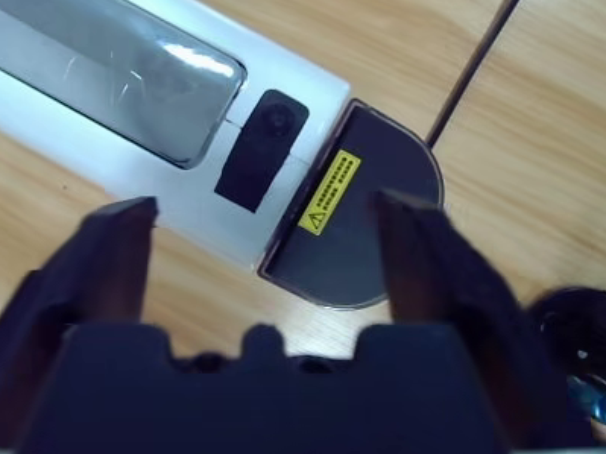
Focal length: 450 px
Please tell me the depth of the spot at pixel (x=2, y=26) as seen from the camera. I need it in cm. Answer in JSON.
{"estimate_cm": 17.2}

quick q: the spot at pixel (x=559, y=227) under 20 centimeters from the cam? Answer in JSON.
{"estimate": false}

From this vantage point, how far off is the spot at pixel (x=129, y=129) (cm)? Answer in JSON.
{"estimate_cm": 18.0}

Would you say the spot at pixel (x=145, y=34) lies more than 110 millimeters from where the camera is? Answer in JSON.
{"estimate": true}

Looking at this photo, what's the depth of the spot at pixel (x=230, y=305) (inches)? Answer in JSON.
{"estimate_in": 15.6}

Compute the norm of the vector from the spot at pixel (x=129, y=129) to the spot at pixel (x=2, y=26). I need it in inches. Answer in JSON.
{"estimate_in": 2.6}

